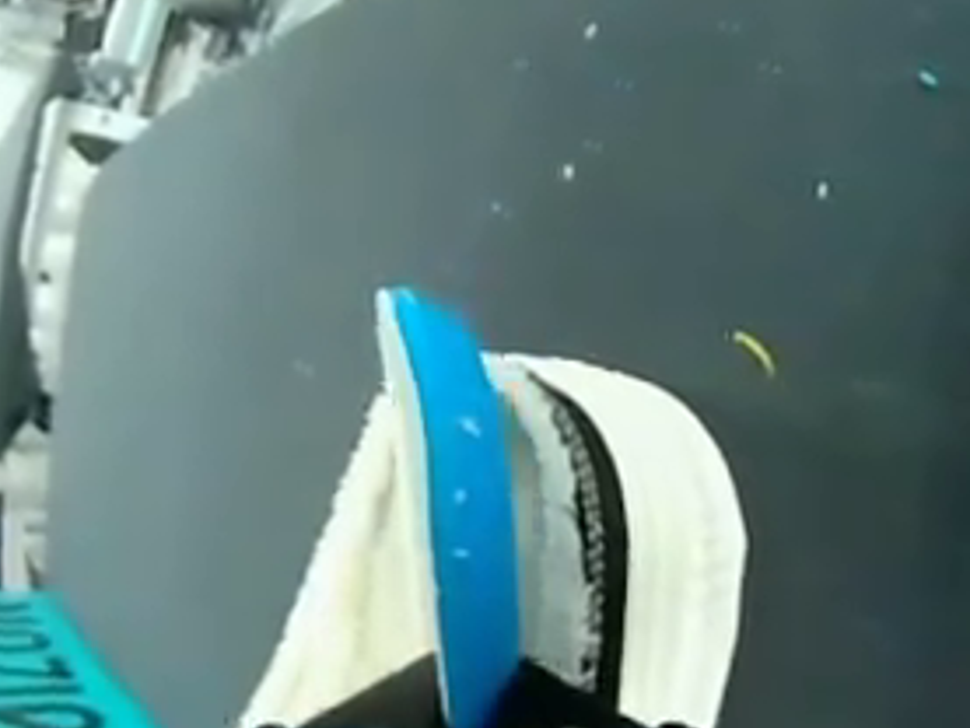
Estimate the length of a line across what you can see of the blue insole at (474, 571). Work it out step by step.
Real size: about 1.2 cm
Opposite edges: (432, 577), (519, 565)
Apparent size = sqrt((519 - 432)^2 + (577 - 565)^2) = 88 px
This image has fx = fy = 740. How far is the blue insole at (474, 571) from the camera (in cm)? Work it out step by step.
Depth = focal length * real size / apparent size = 740 * 1.2 / 88 = 10.1 cm
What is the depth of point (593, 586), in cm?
11.2
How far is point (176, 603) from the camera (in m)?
0.35
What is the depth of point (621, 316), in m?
0.17
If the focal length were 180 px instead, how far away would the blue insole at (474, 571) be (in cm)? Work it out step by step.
Depth = focal length * real size / apparent size = 180 * 1.2 / 88 = 2.5 cm
